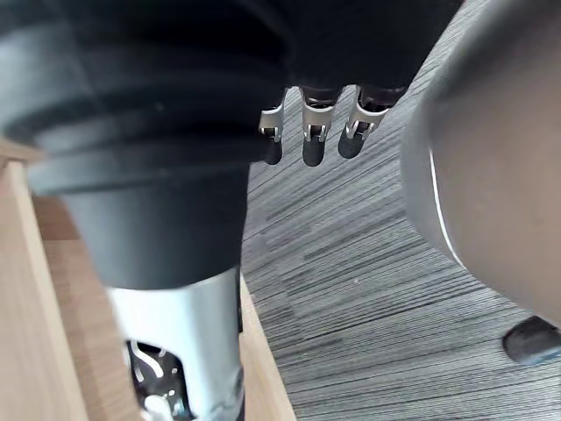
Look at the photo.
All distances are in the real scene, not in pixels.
The direct distance between pixel (301, 306) and pixel (433, 156) works out to 24.2 inches.
The direct distance between pixel (29, 271) and pixel (477, 401) works out to 31.9 inches.
The direct distance between pixel (348, 346) and pixel (486, 330) works out to 10.9 inches.
The photo places pixel (266, 324) at a depth of 29.3 inches.
The range from the camera to pixel (486, 330) is 19.7 inches.
Pixel (301, 306) sits 27.4 inches from the camera.
In camera coordinates, pixel (348, 346) has a depth of 24.8 inches.
The photo places pixel (477, 401) at a depth of 19.8 inches.
